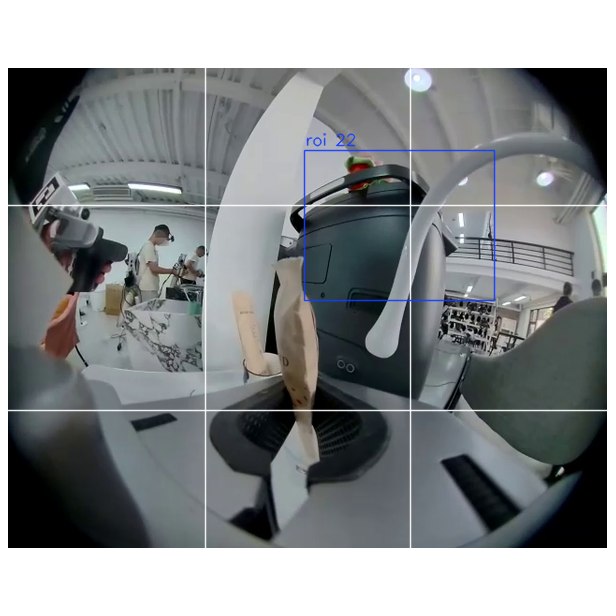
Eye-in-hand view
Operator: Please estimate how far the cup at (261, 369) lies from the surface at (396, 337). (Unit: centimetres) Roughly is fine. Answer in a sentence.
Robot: As the crow flies, the cup at (261, 369) to the surface at (396, 337) is 21 cm.
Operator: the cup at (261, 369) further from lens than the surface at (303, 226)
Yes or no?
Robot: no
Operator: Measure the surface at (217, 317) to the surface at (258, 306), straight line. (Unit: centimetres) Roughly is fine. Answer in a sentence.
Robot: The 3D distance between the surface at (217, 317) and the surface at (258, 306) comes to 15 cm.
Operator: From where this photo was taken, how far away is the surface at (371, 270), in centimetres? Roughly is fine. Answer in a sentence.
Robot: The camera is separated from the surface at (371, 270) by 30 cm.
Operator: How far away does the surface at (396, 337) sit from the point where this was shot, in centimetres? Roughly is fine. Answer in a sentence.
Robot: The image puts the surface at (396, 337) at a depth of 11 cm.
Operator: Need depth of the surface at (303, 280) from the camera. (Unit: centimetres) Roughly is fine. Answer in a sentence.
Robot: Looking through the camera, the surface at (303, 280) is about 48 cm away.
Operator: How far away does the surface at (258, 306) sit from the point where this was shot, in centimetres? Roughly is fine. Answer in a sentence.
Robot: The distance between the camera and the surface at (258, 306) comes out to 51 cm.
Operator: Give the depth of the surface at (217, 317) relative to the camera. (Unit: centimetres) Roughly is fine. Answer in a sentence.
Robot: From where the picture was taken, the surface at (217, 317) is about 43 cm away.
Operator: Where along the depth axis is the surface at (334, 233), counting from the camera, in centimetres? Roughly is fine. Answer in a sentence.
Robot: The surface at (334, 233) has a depth from the camera of 38 cm.
